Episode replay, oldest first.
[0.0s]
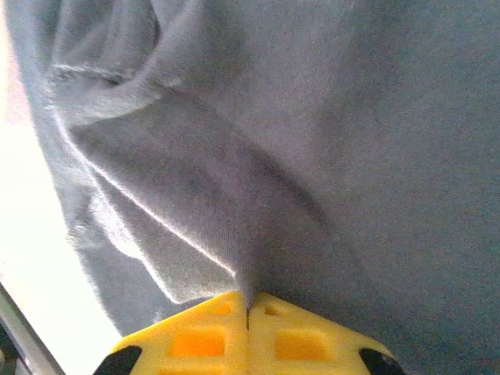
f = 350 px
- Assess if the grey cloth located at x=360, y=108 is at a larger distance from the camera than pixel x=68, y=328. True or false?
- False
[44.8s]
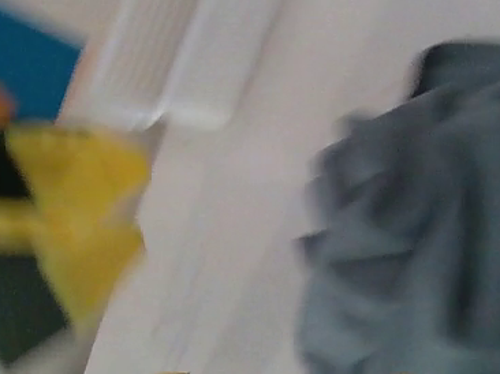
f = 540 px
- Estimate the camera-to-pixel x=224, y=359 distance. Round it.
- Close to 51 cm.
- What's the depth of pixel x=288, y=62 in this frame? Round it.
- Somewhere near 60 cm.
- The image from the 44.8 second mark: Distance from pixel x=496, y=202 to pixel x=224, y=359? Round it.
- 34 cm
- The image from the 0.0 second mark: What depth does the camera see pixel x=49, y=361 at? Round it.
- I'd estimate 26 cm.
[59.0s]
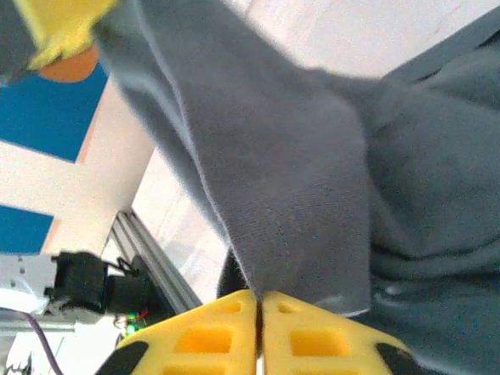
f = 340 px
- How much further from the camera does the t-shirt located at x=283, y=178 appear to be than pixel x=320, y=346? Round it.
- 5 cm.
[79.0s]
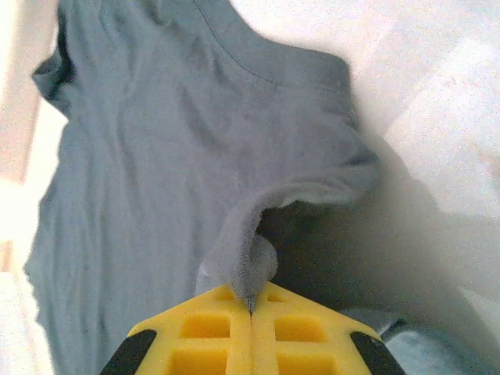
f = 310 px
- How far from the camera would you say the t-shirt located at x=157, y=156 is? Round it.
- Estimated at 30 cm.
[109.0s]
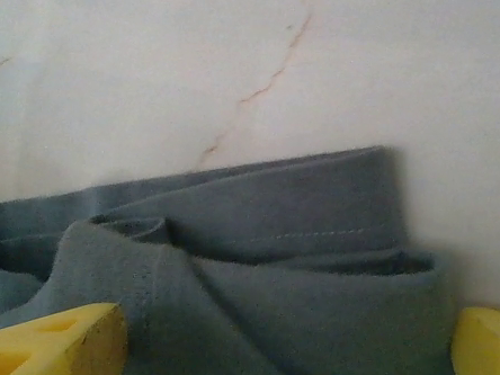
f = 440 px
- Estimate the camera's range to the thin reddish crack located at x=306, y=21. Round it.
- 11 cm.
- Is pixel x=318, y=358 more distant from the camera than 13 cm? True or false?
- False
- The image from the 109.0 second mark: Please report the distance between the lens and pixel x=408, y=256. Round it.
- Approximately 9 cm.
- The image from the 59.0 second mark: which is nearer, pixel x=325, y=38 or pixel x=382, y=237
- Should be pixel x=382, y=237.
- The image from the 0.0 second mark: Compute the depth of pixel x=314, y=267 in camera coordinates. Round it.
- It's roughly 10 cm from the lens.
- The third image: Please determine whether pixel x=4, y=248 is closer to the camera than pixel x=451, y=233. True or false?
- False
